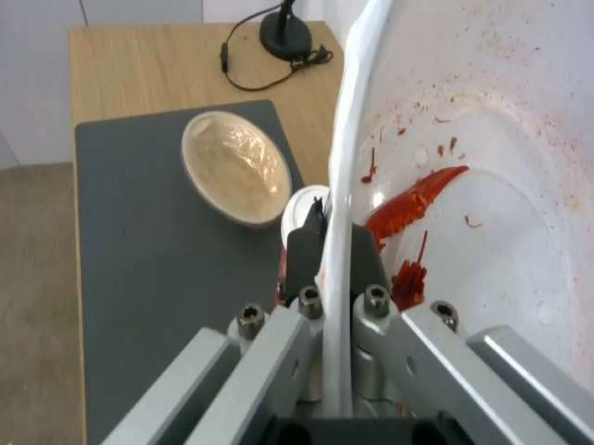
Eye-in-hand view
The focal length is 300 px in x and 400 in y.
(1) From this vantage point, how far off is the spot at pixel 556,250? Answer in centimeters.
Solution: 17.1 cm
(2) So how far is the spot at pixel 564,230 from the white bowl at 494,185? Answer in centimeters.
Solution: 4.3 cm
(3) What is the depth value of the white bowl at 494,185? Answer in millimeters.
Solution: 171 mm
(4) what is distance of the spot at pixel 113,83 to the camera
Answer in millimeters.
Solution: 636 mm
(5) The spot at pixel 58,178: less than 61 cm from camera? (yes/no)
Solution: no
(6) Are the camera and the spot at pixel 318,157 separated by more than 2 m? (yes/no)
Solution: no
